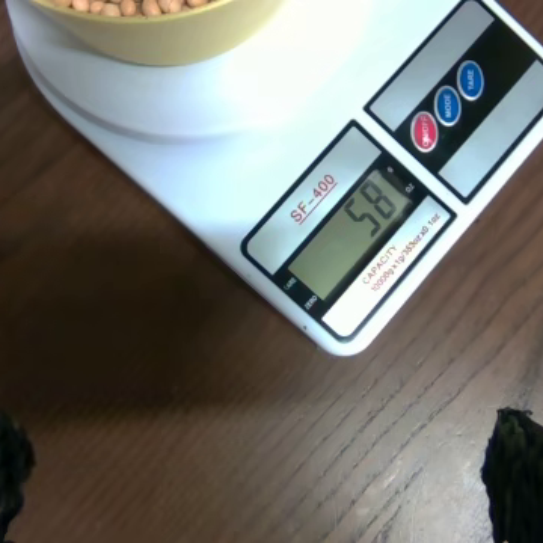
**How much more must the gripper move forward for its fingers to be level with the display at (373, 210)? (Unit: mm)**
108

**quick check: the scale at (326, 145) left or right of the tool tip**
right

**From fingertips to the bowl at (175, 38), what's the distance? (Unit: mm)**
116

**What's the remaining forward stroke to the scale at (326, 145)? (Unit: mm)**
119

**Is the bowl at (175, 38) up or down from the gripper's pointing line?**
up

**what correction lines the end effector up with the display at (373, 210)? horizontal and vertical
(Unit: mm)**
43 to the right; 11 up

